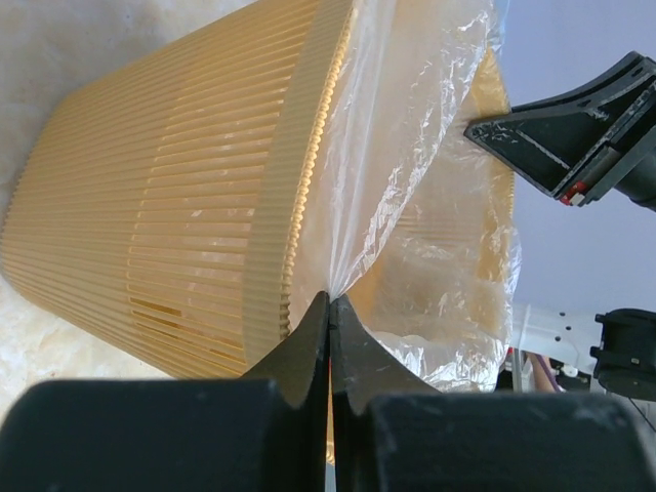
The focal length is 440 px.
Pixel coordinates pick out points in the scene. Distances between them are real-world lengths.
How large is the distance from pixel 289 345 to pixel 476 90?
275 millimetres

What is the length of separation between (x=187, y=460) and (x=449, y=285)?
29.8 centimetres

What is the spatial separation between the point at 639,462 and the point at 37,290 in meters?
0.346

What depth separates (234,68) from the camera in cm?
20.4

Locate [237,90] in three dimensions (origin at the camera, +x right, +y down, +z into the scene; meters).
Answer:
(-0.040, -0.068, 0.195)

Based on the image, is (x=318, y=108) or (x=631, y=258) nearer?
(x=318, y=108)

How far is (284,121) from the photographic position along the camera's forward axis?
15.5cm

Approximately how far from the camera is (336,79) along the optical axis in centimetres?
14.9

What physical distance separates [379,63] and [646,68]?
0.692ft

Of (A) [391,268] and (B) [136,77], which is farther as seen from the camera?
(A) [391,268]

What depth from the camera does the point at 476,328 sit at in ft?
0.955

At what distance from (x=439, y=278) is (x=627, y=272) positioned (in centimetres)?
65.7

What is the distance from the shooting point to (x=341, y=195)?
0.488 feet

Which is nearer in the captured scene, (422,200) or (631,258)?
(422,200)

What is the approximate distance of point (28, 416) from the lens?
0.032 m

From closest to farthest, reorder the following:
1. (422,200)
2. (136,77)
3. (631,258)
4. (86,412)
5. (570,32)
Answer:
1. (86,412)
2. (136,77)
3. (422,200)
4. (570,32)
5. (631,258)

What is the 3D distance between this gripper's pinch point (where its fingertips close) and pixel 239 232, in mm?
43

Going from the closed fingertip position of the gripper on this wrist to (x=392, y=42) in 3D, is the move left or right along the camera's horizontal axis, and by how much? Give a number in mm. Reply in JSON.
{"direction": "right", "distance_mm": 24}

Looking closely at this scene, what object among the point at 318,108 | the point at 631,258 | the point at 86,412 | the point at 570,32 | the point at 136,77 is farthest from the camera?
the point at 631,258

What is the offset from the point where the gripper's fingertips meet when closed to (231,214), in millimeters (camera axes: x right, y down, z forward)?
(-38, -31, 19)

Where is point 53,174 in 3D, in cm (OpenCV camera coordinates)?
(-18.5, -4.8, 29.8)

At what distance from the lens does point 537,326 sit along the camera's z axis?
0.562 metres

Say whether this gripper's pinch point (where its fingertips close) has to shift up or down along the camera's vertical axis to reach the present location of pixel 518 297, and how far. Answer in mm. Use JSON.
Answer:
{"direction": "down", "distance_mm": 90}

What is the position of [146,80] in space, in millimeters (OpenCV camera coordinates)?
(-107, -97, 259)

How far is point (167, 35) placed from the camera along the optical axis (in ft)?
1.410

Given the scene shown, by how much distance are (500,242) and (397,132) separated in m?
0.183

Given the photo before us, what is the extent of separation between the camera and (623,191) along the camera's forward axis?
0.312m
